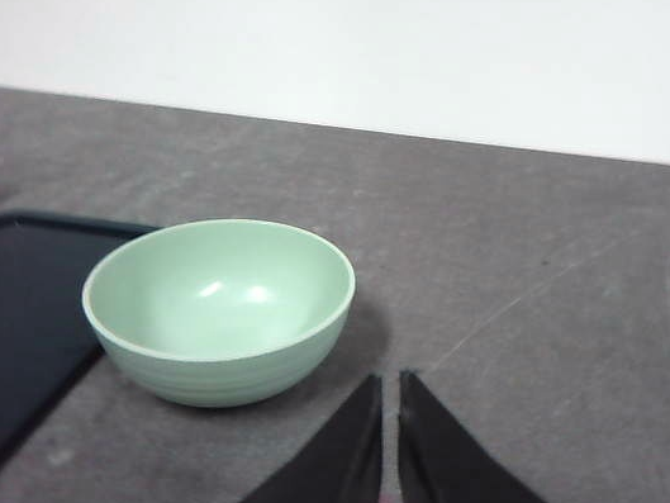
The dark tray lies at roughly 35.0 centimetres from the camera.
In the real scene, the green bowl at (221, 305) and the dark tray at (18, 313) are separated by 11.9 centimetres, point to point.
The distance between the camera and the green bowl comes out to 36.7 centimetres.
